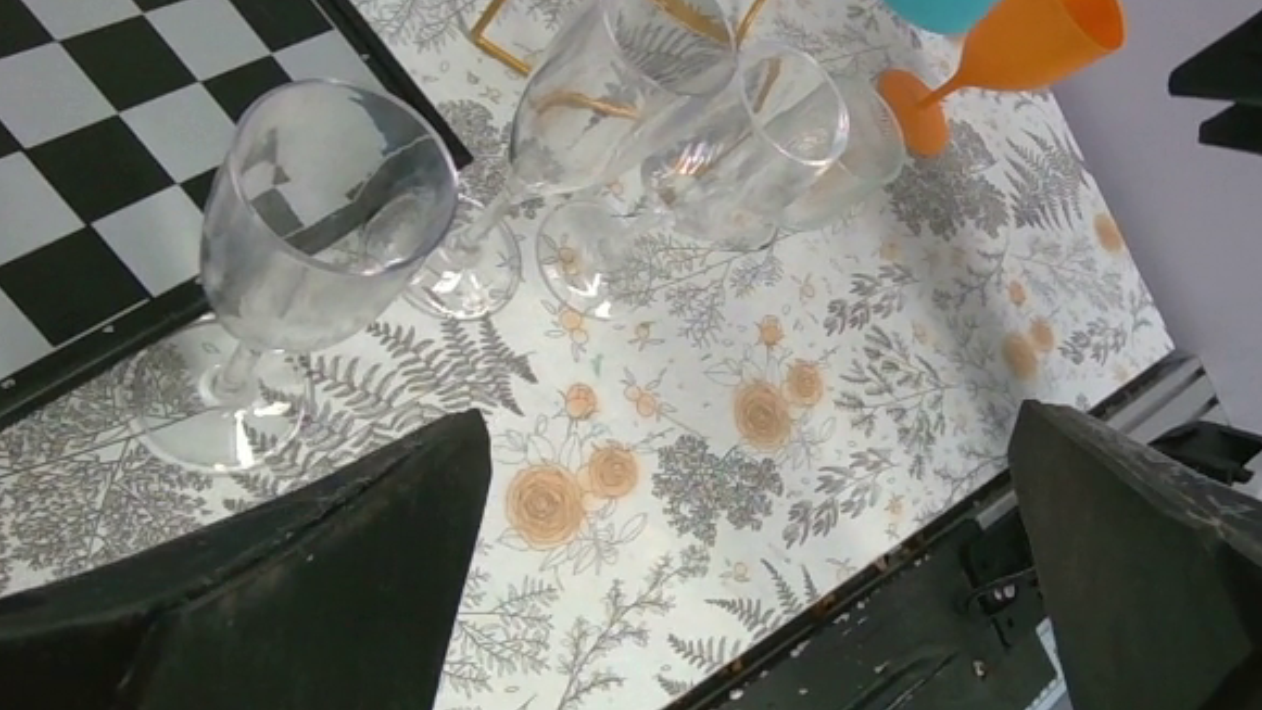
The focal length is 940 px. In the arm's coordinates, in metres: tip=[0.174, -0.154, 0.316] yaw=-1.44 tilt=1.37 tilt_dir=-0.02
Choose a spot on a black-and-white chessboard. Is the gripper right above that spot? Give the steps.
Black-and-white chessboard: at (81, 9)
Where the gripper would land: (303, 617)
Offset right in the picture ≈ -0.139 m
Offset up in the picture ≈ 0.227 m
Picture right, in the arm's axes = (cos(yaw), sin(yaw)) = (cos(-1.44), sin(-1.44)) = (0.130, -0.991)
Picture up, in the arm's axes = (-sin(yaw), cos(yaw)) = (0.991, 0.130)
Move = offset right · picture right + offset up · picture up = -0.139 · (0.130, -0.991) + 0.227 · (0.991, 0.130) = (0.207, 0.167) m
Goal = tip + move = (0.174, -0.154) + (0.207, 0.167) = (0.381, 0.013) m
Distance to move = √(0.207² + 0.167²) = 0.266 m
Lined up (within 0.02 m)? 0.266 ≥ 0.02, so no
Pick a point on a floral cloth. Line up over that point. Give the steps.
Floral cloth: at (746, 428)
Where the gripper would land: (303, 617)
Offset right in the picture ≈ 0.215 m
Offset up in the picture ≈ 0.122 m
Picture right, in the arm's axes = (cos(yaw), sin(yaw)) = (cos(-1.44), sin(-1.44)) = (0.130, -0.991)
Picture up, in the arm's axes = (-sin(yaw), cos(yaw)) = (0.991, 0.130)
Move = offset right · picture right + offset up · picture up = 0.215 · (0.130, -0.991) + 0.122 · (0.991, 0.130) = (0.149, -0.197) m
Goal = tip + move = (0.174, -0.154) + (0.149, -0.197) = (0.323, -0.351) m
Distance to move = √(0.149² + (-0.197)²) = 0.247 m
Lined up before moving (within 0.02 m)? 0.247 ≥ 0.02, so no
